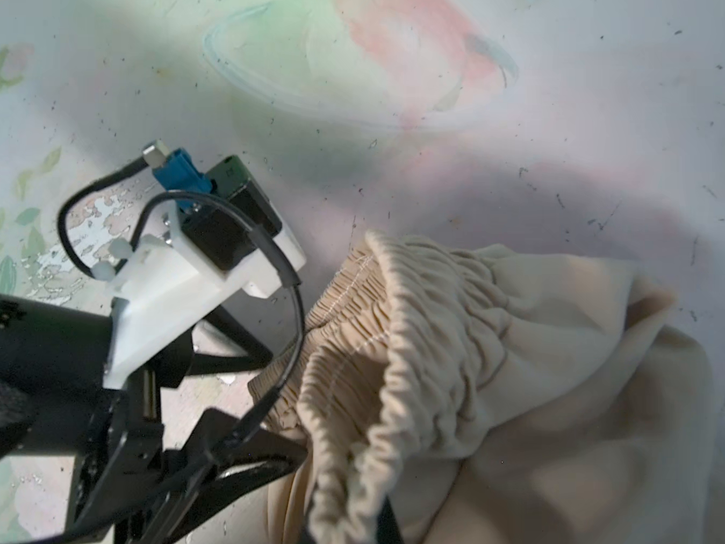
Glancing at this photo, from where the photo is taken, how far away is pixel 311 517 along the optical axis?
7.3cm

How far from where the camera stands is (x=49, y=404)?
0.124 metres

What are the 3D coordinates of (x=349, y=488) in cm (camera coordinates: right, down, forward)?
(-0.3, 4.5, 8.1)

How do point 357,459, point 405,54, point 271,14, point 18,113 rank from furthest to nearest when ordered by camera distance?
point 18,113
point 271,14
point 405,54
point 357,459

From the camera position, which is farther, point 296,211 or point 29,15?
point 29,15

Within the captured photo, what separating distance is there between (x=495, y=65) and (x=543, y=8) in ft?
0.185

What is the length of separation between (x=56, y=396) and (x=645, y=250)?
312mm

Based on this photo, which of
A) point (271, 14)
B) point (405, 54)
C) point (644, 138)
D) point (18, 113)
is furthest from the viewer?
point (18, 113)

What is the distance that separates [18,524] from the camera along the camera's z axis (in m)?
0.265

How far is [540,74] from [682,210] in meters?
0.125

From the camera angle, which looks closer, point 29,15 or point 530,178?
point 530,178

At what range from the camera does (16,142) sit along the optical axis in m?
0.344

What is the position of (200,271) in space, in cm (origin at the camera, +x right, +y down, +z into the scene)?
(-6.3, 0.0, 13.9)

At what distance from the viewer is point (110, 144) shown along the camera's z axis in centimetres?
32.3

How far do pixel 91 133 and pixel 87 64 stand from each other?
7.8 cm

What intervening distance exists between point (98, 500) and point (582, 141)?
1.065ft

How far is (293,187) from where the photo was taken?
0.284m

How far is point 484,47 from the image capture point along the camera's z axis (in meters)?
0.283

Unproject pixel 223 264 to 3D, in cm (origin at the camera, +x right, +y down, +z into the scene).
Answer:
(-5.5, -0.3, 14.1)

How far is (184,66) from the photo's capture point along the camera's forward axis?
328mm

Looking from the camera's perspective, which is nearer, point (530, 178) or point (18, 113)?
point (530, 178)

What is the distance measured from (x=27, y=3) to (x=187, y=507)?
1.766ft

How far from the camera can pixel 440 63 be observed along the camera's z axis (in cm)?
28.6
